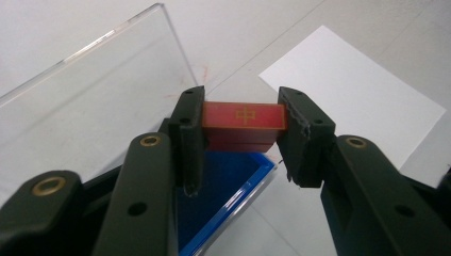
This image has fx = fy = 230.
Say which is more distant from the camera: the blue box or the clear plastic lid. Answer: The clear plastic lid.
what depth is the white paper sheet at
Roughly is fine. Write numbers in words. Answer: Twenty-three centimetres.
